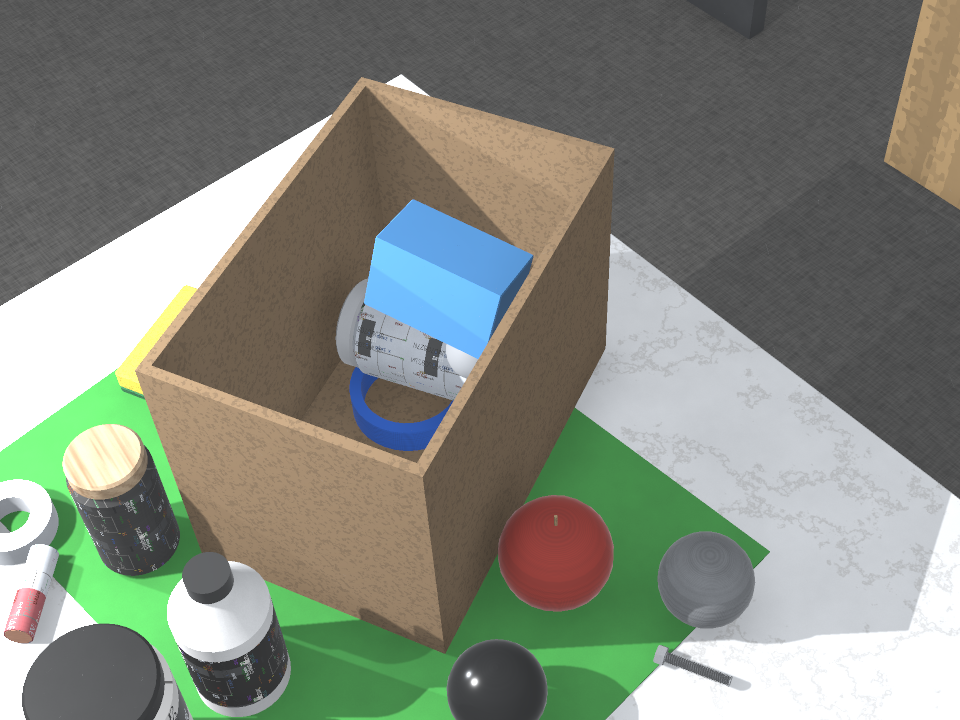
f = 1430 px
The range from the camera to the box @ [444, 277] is 95cm.
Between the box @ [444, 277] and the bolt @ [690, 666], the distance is 31cm.
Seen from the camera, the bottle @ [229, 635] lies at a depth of 90cm.
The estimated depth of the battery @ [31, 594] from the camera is 102cm.
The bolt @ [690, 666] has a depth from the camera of 97cm.
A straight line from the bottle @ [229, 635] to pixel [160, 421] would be 14cm long.
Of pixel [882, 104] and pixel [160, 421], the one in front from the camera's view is pixel [160, 421].
